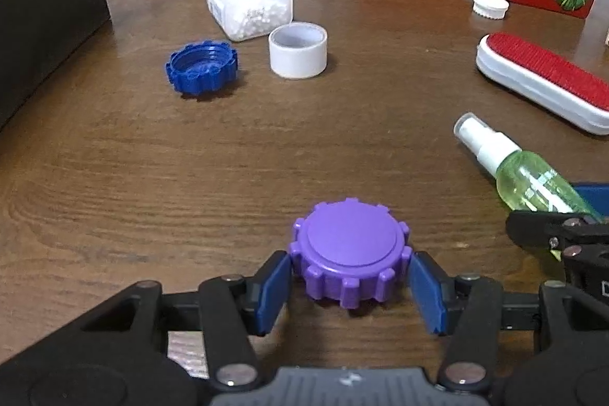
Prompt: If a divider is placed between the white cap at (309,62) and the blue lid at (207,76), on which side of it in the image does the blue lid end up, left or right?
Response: Left.

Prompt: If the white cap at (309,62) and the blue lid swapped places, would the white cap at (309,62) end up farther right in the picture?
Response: No.

